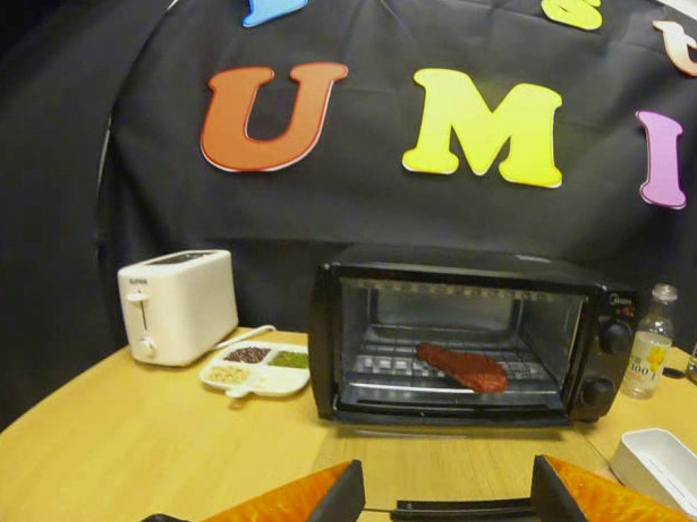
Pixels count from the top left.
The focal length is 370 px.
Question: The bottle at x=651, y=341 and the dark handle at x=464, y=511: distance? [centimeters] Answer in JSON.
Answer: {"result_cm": 35.6}

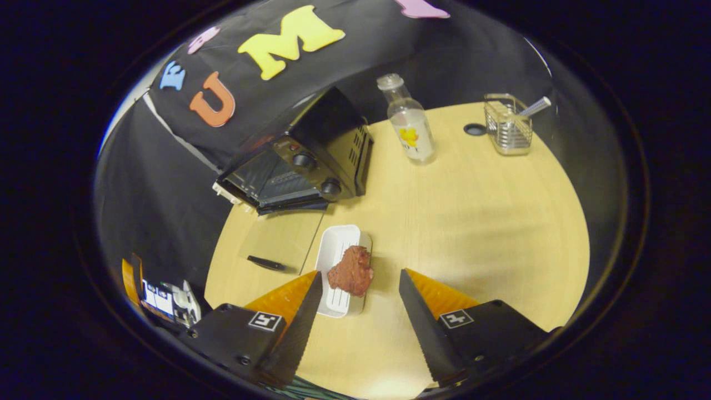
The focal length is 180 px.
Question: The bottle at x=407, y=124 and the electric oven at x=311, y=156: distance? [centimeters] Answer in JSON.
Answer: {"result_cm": 16.0}

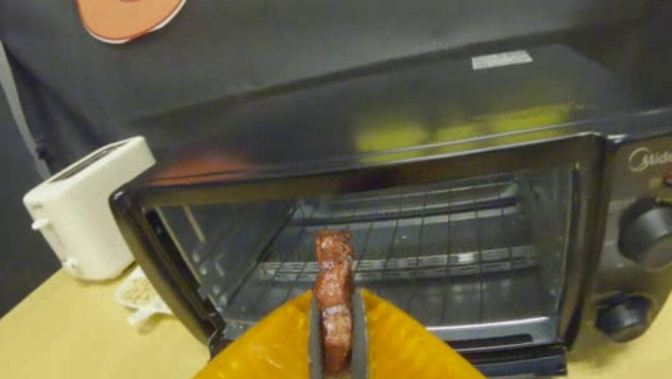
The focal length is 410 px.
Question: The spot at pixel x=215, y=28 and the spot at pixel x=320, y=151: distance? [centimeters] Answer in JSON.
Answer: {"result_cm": 49.2}

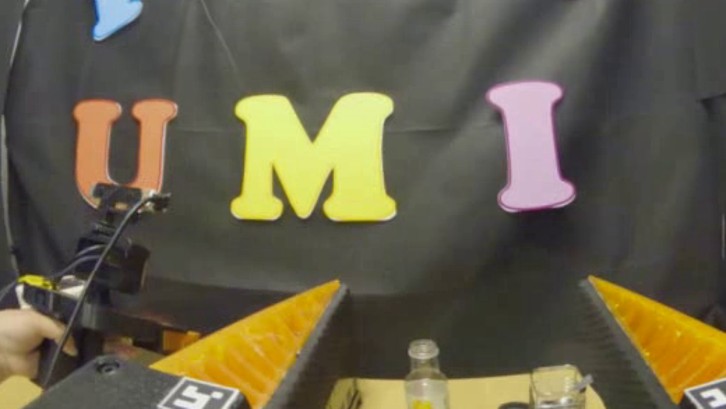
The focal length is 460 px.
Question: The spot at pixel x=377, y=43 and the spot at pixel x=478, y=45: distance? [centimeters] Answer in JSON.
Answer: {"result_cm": 23.4}

